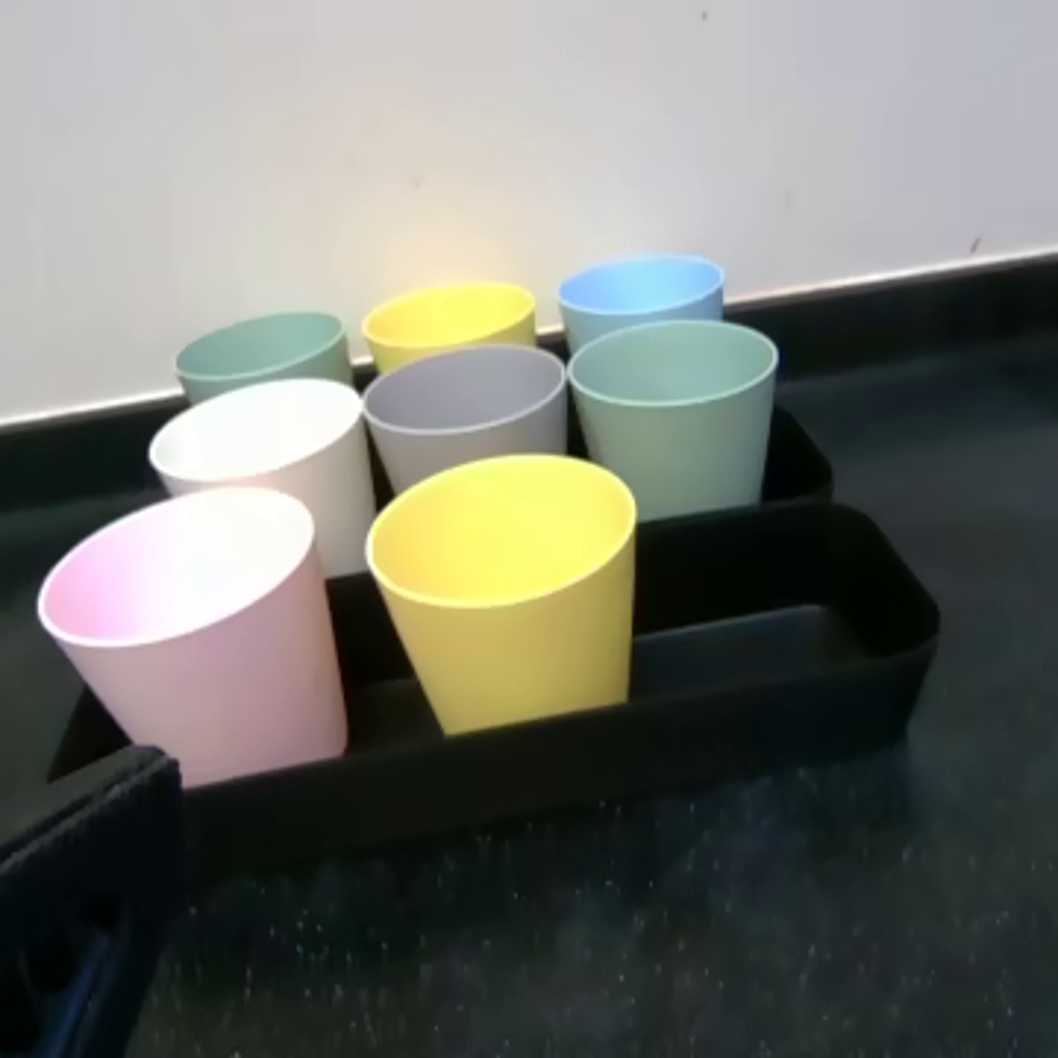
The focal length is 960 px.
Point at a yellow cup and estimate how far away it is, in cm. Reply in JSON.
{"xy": [501, 542], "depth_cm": 32.4}
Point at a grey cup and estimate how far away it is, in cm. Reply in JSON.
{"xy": [442, 392], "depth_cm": 40.4}
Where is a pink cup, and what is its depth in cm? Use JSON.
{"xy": [213, 674], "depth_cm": 25.7}
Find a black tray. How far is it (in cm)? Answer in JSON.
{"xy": [789, 618], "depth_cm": 36.3}
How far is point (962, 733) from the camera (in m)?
0.30
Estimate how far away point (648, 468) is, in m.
0.36
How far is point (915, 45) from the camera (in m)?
0.46
